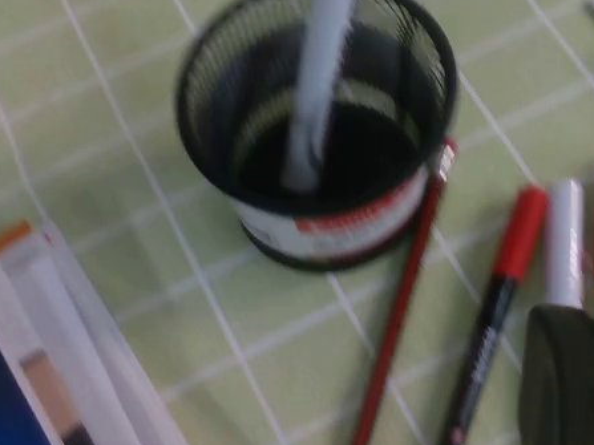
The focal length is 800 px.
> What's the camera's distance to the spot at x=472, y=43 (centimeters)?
36.5 centimeters
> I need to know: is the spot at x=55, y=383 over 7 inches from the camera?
yes
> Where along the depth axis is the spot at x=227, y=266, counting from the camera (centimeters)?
34.5 centimeters
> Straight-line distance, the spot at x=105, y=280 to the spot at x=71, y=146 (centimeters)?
6.8 centimeters
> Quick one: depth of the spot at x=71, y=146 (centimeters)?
37.4 centimeters
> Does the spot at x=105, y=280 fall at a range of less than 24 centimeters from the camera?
no
